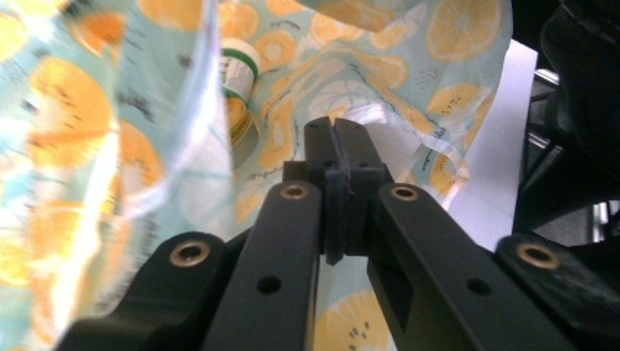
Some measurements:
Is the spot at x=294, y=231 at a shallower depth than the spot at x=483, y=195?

Yes

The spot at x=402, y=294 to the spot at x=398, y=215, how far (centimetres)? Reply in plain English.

The vector from the spot at x=402, y=294 to the spot at x=398, y=215 has a length of 1.8 centimetres.

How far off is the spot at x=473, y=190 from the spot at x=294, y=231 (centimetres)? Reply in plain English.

The real-world distance between the spot at x=294, y=231 and the spot at x=473, y=190 is approximately 27.3 centimetres.

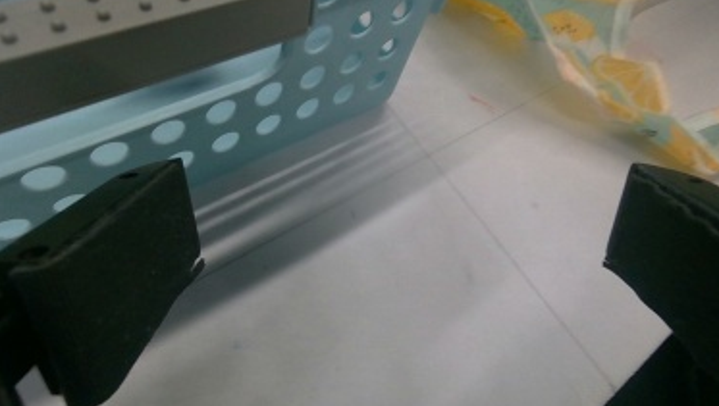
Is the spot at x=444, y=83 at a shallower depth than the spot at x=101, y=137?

No

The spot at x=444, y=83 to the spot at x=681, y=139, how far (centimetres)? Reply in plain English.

The vector from the spot at x=444, y=83 to the spot at x=681, y=139 has a length of 11.4 centimetres.

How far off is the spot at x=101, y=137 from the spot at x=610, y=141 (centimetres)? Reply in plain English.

The real-world distance between the spot at x=610, y=141 and the spot at x=101, y=137 is approximately 19.9 centimetres.

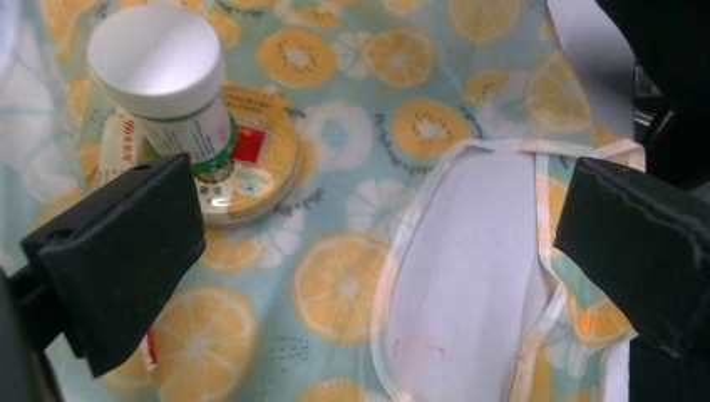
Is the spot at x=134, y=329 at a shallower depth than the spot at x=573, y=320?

Yes

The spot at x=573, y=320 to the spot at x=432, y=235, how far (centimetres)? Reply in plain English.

The vector from the spot at x=573, y=320 to the spot at x=432, y=235 has a length of 8.0 centimetres.

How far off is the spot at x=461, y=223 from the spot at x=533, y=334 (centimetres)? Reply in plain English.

The real-world distance between the spot at x=533, y=334 and the spot at x=461, y=223 is approximately 6.4 centimetres.

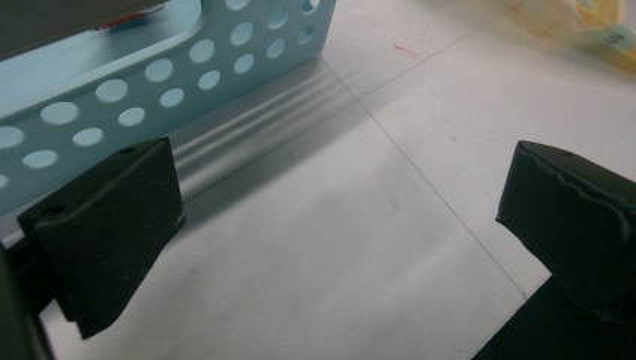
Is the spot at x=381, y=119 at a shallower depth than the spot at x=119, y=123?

No

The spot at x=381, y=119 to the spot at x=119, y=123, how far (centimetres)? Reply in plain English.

The vector from the spot at x=381, y=119 to the spot at x=119, y=123 has a length of 10.4 centimetres.

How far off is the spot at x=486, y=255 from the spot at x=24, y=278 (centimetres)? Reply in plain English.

The real-world distance between the spot at x=24, y=278 and the spot at x=486, y=255 is approximately 13.9 centimetres.

